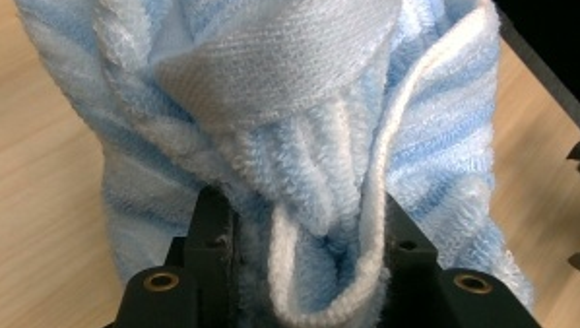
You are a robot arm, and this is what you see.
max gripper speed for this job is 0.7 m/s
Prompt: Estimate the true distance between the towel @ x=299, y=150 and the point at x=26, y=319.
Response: 19.7cm

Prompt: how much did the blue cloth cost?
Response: i can't tell its price from the photo.

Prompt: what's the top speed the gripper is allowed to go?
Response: the gripper can go up to 0.7 m/s.

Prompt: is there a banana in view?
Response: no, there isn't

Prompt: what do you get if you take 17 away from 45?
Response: 45 minus 17 is 28.

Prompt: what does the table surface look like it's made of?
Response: light wood or wood laminate

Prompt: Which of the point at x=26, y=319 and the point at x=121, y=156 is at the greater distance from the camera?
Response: the point at x=26, y=319

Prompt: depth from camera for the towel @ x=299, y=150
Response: 7.7cm

